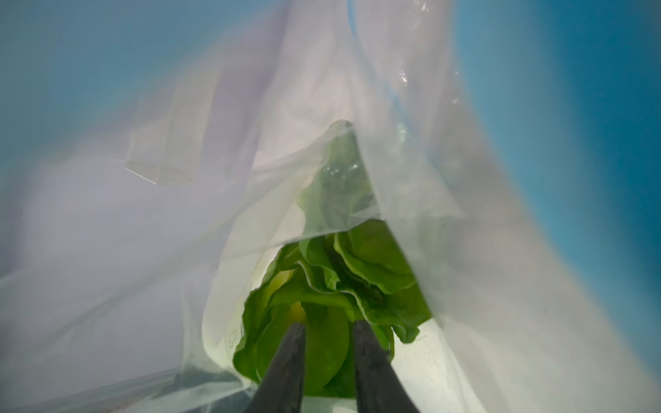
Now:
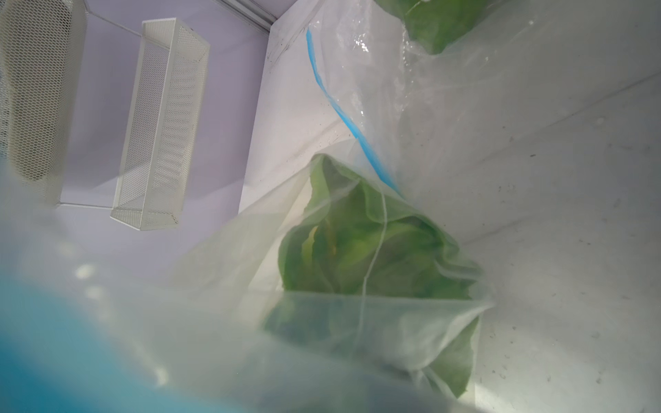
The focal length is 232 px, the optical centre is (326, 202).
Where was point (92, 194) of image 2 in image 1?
[105, 144]
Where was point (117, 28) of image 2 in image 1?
out of view
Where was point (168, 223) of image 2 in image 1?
[183, 181]
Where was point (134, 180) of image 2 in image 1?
[148, 133]
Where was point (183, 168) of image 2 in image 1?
[200, 126]
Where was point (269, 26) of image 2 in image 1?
out of view
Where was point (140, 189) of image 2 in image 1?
[155, 143]
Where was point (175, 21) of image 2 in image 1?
out of view
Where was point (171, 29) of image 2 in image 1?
out of view
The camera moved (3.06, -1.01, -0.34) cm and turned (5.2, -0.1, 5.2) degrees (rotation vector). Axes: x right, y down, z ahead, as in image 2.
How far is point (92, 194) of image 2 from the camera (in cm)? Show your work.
Same point in image 1: (105, 144)
Lens distortion: small
Without the rotation = (105, 144) rotated by (-5.2, 0.1, -5.2) degrees = (106, 186)
Parallax in x = 106 - 92 = 14 px
Pixels from centre = 106 - 326 = -220 px
Depth = (focal length * move right - pixels from centre * move ahead) / parallax = (232 * 3.06 - (-220) * (-0.34)) / 14 = (709.92 - 74.8) / 14 = 635.12 / 14 = 45.4 cm
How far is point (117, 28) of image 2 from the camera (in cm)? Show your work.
Same point in image 1: out of view, so can't triangulate
Depth ≈ 43.1 cm
